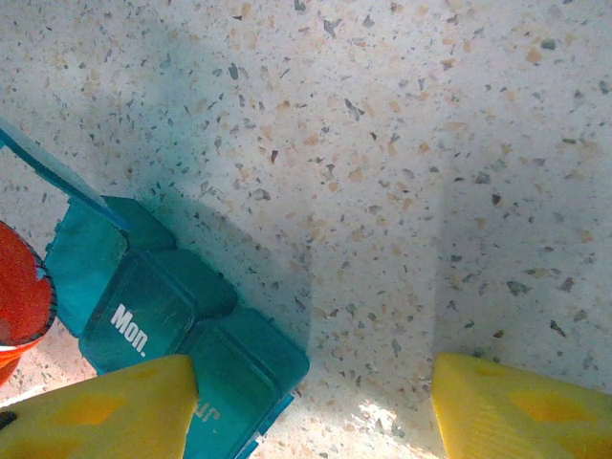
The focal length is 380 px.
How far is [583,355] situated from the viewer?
8.1cm

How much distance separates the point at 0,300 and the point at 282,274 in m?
0.068

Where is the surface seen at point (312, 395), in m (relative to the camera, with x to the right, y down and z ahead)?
(0.001, 0.046, 0.107)

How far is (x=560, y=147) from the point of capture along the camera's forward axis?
8.2cm

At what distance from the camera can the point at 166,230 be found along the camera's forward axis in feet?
0.404

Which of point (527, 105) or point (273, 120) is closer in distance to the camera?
point (527, 105)

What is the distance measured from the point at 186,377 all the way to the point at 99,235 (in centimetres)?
5.1

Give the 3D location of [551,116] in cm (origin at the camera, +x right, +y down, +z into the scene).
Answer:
(5.4, -2.6, 8.2)

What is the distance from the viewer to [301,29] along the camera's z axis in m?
0.104

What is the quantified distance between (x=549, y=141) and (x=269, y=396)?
0.287ft

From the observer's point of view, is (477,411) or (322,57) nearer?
(477,411)

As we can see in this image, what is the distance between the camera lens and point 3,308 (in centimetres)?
8.5

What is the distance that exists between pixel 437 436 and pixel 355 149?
77 millimetres

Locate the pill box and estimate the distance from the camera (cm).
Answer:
[162, 325], 9.9 cm

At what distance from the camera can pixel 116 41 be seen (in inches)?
5.15

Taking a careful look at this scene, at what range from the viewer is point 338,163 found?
0.333ft

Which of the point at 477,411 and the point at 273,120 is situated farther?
the point at 273,120

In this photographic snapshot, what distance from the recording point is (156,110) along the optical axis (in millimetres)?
125
